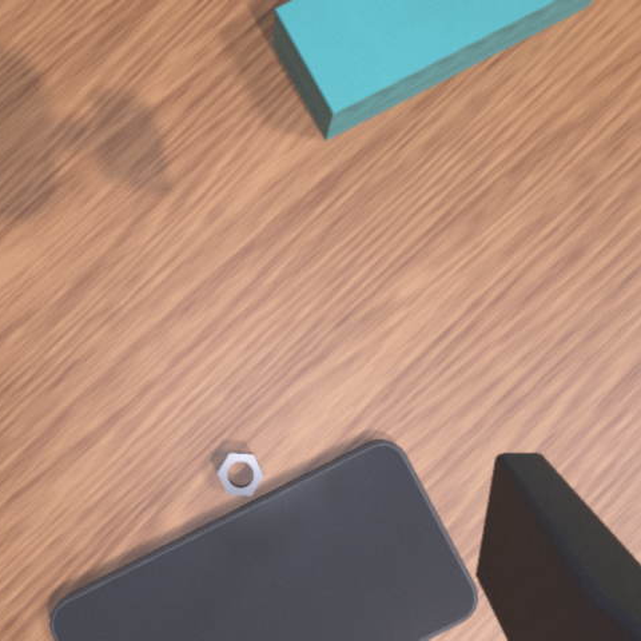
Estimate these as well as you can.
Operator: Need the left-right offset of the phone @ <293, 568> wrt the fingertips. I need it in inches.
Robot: 1.6 in to the right.
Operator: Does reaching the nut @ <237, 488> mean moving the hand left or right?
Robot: That's right.
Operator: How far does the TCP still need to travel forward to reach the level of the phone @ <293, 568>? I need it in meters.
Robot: 0.134 m or so.
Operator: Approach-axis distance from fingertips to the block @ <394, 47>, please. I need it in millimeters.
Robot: Close to 208 mm.
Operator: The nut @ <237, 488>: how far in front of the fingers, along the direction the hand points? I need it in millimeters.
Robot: Approx. 149 mm.
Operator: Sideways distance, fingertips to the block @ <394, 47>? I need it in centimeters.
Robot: It comes to 7.9 cm to the right.
